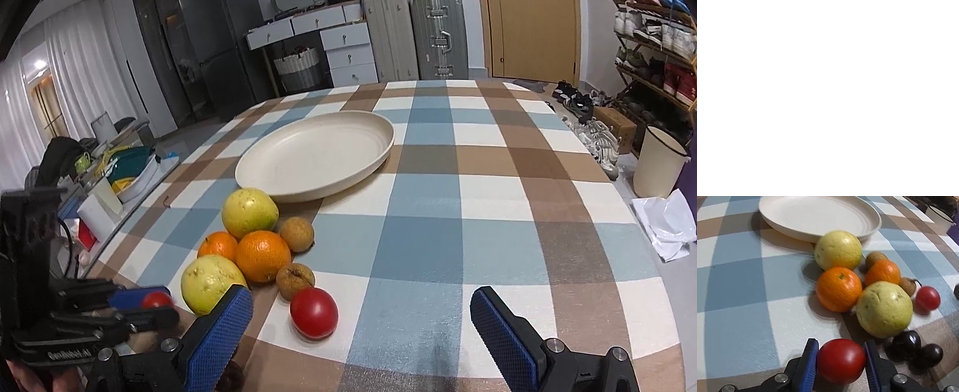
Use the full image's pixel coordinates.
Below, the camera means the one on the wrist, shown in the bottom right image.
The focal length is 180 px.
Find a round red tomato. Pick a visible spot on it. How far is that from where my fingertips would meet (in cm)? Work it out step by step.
Where the fingertips would meet: pixel (840, 344), depth ≈ 13.1 cm
Round red tomato: pixel (841, 360), depth ≈ 10.2 cm
Forward = object depth − fingertip depth = 10.2 − 13.1 = -2.9 cm
Right of the fingertips ≈ 0.1 cm
Down from the fingertips ≈ 0.3 cm
Straight-line distance = √(forward² + right² + down²) = √((-2.9)² + 0.1² + 0.3²) = 2.9 cm
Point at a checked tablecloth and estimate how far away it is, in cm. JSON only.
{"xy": [715, 290], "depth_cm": 15.0}
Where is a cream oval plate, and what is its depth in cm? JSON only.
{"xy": [817, 212], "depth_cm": 27.8}
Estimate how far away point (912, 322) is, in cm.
18.7
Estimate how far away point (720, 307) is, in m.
0.141
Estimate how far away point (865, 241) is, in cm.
26.1
